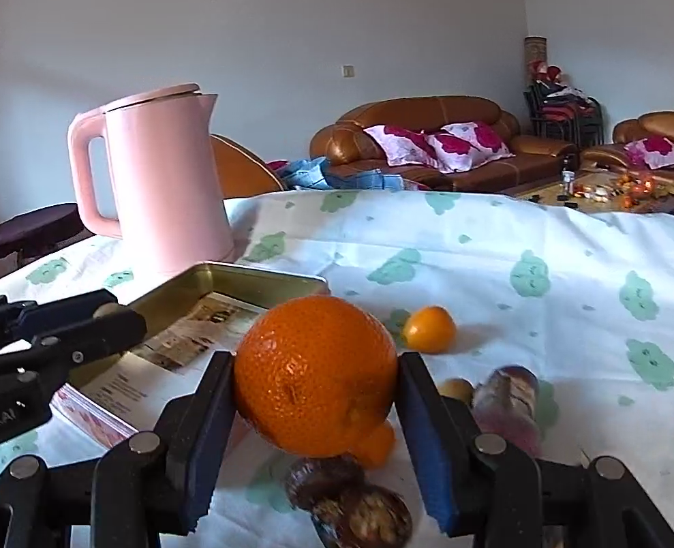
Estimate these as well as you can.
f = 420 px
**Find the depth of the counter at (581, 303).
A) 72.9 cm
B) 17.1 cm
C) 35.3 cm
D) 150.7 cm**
C) 35.3 cm

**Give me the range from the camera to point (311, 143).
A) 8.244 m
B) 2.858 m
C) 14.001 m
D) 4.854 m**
B) 2.858 m

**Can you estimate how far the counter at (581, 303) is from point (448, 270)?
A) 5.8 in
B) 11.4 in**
A) 5.8 in

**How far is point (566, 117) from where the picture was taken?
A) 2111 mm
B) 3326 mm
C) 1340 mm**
B) 3326 mm

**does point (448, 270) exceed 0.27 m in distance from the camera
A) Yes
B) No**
A) Yes

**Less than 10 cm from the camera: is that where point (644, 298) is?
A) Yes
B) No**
B) No

